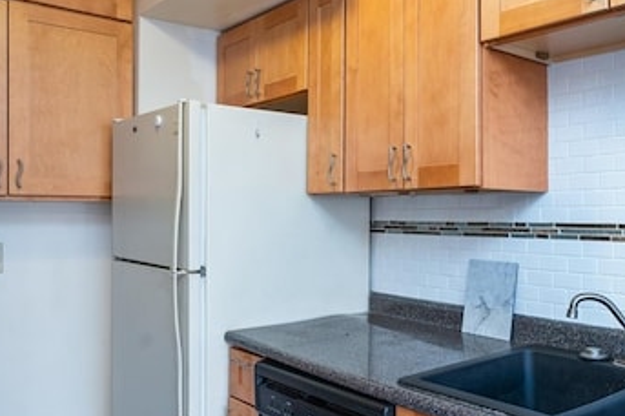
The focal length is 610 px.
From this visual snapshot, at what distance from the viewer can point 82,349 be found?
2.91 m

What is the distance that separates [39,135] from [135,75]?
1.49ft

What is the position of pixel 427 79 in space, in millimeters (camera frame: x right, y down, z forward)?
(345, -381, 1803)

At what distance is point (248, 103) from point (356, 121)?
731mm

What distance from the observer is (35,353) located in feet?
9.25

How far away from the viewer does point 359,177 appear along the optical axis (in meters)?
2.05

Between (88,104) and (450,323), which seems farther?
(88,104)

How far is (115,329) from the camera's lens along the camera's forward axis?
2563mm

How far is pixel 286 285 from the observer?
2.23 m

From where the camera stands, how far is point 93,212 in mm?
2928

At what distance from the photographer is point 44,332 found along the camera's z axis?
9.31 ft

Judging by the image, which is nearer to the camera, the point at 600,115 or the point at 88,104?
the point at 600,115

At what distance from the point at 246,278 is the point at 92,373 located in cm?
120

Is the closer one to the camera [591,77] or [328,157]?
[591,77]

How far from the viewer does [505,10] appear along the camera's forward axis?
1.57 metres

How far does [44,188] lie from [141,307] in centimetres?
65

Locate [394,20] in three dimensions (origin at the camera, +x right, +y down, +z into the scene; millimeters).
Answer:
(263, -584, 1930)

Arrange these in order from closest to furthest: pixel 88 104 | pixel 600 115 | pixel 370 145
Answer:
pixel 600 115 → pixel 370 145 → pixel 88 104

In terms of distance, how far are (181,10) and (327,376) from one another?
66.8 inches

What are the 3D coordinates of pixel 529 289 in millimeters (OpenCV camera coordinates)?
(686, 256, 1844)

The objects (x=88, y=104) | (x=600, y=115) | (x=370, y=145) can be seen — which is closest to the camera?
(x=600, y=115)

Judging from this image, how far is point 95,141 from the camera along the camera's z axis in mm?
2704

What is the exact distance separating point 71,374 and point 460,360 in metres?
1.93
